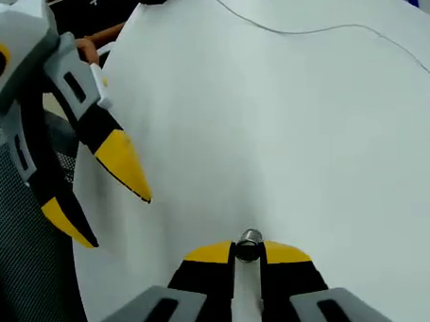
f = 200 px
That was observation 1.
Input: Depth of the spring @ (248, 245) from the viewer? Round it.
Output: 12 cm
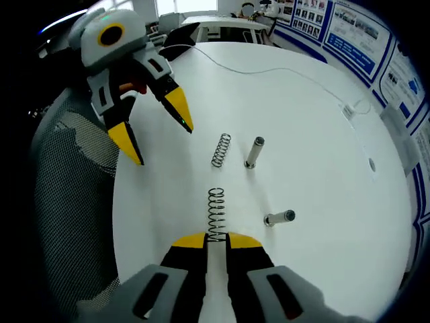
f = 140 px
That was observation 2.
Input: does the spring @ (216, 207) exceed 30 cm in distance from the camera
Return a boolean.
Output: False
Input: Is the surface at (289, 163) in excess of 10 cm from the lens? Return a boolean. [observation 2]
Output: True
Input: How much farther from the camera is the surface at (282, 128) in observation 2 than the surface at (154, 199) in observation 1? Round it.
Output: 5 cm
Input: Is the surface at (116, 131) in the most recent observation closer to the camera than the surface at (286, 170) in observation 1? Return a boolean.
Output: True
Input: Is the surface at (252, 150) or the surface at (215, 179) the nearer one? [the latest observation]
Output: The surface at (252, 150)
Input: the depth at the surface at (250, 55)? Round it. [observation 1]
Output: 23 cm
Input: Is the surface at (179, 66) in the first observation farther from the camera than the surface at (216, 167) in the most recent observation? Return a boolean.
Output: True
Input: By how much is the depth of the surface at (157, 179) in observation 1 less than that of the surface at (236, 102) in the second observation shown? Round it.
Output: 7 cm
